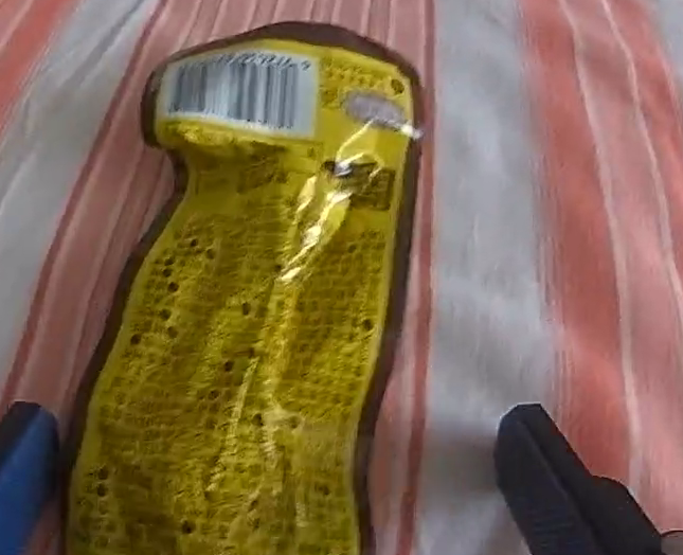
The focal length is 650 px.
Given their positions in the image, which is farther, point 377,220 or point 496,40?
point 496,40

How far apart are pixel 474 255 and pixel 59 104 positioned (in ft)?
0.369

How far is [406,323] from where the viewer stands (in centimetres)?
13.3

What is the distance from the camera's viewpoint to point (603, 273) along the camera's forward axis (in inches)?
5.65

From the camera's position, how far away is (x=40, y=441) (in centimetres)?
10.2

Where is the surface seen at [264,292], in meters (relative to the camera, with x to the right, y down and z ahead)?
(-0.014, 0.003, 0.118)

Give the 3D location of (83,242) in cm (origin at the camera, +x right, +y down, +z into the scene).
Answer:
(-5.7, -0.8, 13.7)

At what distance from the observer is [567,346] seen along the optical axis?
5.25 inches

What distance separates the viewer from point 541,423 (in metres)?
0.107

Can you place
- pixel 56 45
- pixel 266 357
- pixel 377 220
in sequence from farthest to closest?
pixel 56 45 > pixel 377 220 > pixel 266 357

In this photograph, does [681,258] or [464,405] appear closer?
[464,405]

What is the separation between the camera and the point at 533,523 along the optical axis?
99 mm

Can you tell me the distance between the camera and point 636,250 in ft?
0.484

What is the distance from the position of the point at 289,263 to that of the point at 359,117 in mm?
39

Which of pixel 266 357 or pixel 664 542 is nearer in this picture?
pixel 664 542

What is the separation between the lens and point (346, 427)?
0.374ft

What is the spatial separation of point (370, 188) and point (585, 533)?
0.081 m

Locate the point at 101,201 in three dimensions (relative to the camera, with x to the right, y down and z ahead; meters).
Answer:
(-0.055, -0.017, 0.143)

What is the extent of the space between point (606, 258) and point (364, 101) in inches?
2.63

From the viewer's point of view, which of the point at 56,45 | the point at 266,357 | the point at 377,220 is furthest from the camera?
the point at 56,45

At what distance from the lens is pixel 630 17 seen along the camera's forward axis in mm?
196

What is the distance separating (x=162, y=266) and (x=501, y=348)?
7.0 cm
